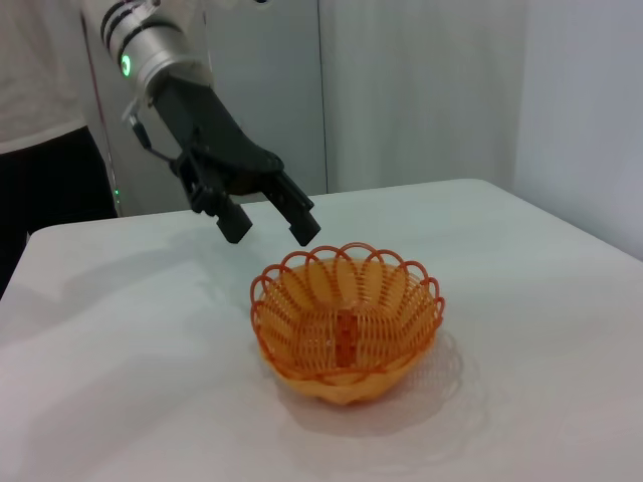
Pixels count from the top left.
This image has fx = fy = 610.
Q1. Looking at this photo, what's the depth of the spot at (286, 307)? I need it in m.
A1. 0.469 m.

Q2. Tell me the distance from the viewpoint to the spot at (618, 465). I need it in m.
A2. 0.355 m.

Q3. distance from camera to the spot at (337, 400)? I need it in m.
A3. 0.389 m.

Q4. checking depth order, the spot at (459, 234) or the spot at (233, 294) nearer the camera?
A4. The spot at (233, 294).

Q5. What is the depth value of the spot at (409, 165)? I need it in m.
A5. 1.416 m.

